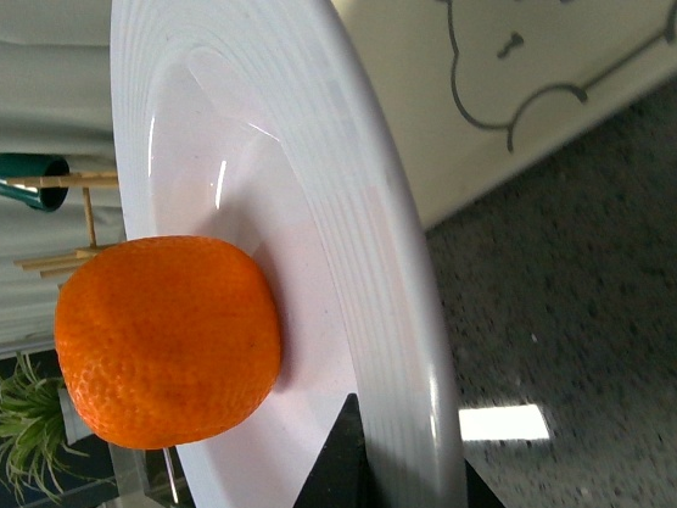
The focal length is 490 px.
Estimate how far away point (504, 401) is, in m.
0.196
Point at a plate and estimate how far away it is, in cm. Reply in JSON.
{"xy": [252, 140], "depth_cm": 15.2}
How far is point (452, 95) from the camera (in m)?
0.184
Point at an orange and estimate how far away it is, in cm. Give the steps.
Pixel: (169, 340)
Opposite edges: (60, 362), (277, 317)
Size in pixels = √((277 - 60)² + (362 - 317)²) = 222 px
Actual size ≈ 6.5 cm
Distance from the camera = focal length × actual size / size in pixels = 490 × 6.5 / 222 = 14.3 cm
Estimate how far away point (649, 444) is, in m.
0.150
